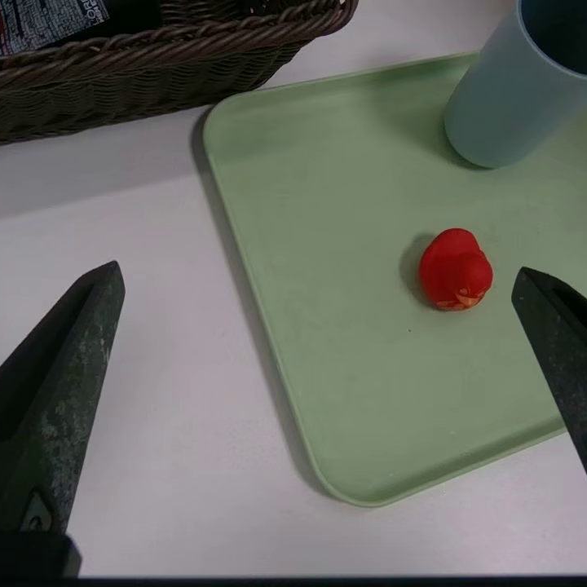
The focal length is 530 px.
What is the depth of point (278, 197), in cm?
34.1
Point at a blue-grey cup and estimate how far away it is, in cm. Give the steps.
Position in the image: (531, 72)
Opposite edges: (496, 28), (573, 115)
Span in the image = √((573 − 496)² + (115 − 28)²) = 116 px
True span ≈ 6.7 cm
Depth = focal length × true span ÷ span in the image = 530 × 6.7 ÷ 116 = 30.6 cm
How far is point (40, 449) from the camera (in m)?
0.078
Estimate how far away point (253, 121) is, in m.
0.356
